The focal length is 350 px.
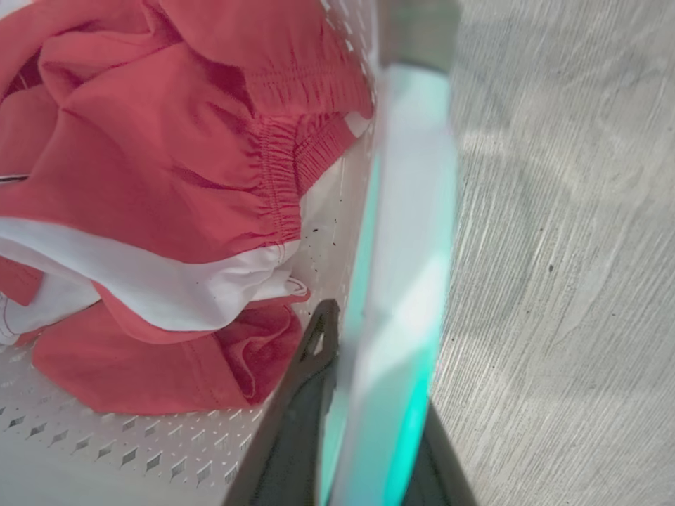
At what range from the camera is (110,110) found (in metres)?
0.13

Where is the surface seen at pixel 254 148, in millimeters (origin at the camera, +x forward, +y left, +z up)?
(146, 35, 44)

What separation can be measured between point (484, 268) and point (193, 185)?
0.16m

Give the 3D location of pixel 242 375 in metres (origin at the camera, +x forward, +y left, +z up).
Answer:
(0.165, 0.045, -0.058)

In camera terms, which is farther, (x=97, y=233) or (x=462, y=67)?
(x=462, y=67)

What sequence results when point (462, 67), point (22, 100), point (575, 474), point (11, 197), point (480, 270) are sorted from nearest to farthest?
1. point (11, 197)
2. point (22, 100)
3. point (462, 67)
4. point (480, 270)
5. point (575, 474)

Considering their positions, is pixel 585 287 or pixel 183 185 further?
pixel 585 287

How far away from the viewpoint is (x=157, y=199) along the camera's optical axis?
141 millimetres

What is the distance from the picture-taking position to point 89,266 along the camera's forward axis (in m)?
0.12

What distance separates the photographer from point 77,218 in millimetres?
125

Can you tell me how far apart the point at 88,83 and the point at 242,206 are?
0.241 feet

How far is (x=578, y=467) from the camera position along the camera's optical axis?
22.5 cm

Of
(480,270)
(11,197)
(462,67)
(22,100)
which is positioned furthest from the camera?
(480,270)

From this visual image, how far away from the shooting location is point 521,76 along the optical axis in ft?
0.55

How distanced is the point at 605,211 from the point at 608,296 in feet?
0.16

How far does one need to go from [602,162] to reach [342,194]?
134 mm

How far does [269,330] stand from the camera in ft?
0.58

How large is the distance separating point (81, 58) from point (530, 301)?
24.6 centimetres

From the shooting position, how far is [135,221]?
136 millimetres

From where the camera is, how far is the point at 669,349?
188 millimetres

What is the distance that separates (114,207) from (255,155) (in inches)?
2.27

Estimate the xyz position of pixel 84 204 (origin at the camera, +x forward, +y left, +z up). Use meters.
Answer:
(0.128, 0.093, 0.018)
